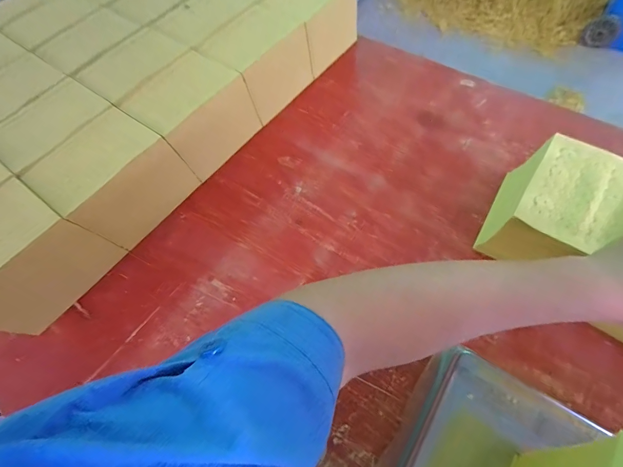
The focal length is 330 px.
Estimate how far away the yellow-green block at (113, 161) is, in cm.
50.4
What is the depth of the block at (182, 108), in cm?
56.7
